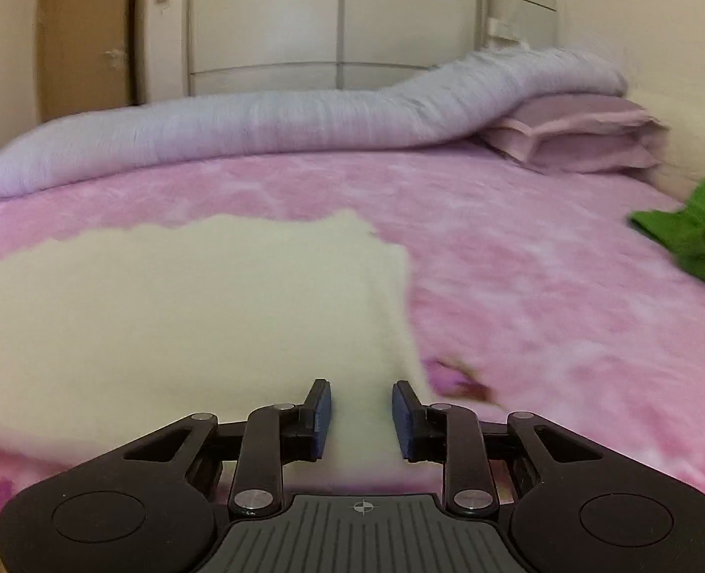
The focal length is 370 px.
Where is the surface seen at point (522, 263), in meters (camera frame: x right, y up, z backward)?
(0.166, 0.024, -0.335)

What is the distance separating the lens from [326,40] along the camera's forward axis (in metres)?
1.758

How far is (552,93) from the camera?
69.8 cm

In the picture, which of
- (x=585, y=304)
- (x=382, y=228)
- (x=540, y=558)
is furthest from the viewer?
(x=382, y=228)

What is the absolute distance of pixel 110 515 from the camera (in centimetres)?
4.3

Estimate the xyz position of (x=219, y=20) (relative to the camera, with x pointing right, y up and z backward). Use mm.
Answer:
(-741, 1491, -1573)

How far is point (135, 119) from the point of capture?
0.716 meters

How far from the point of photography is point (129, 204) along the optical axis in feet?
1.768

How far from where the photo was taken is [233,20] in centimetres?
159.0

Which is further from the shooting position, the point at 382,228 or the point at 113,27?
the point at 113,27

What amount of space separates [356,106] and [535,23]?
1.454 metres

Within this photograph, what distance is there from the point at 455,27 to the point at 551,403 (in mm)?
2357

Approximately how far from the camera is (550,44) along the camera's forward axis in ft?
4.227

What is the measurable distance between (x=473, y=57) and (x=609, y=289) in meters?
1.033

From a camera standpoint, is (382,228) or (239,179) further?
(239,179)

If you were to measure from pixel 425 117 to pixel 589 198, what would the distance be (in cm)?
38.2

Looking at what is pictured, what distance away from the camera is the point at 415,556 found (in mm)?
42

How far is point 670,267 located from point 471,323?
0.326m

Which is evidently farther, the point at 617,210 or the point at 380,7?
the point at 380,7

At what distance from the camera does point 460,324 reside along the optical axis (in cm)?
24.7

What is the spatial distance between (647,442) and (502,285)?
0.590ft

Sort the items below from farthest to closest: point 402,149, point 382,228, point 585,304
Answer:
point 402,149, point 382,228, point 585,304

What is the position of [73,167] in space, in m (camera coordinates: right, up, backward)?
(-0.658, 0.289, -0.657)
